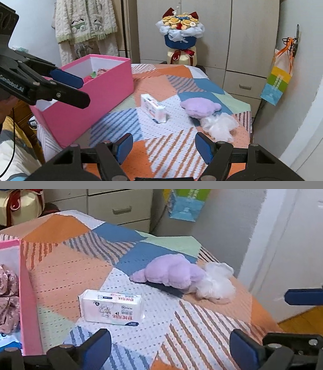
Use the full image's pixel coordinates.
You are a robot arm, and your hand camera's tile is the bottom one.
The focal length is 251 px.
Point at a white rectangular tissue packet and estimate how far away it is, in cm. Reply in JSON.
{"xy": [113, 308], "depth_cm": 32.8}
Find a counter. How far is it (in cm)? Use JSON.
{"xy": [192, 355], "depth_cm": 32.1}
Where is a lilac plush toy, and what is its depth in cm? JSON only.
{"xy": [170, 272], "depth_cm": 36.1}
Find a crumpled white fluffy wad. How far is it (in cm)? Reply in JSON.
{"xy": [216, 282], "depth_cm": 39.3}
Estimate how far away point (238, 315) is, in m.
0.394
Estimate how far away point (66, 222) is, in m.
0.526
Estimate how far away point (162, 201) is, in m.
1.257
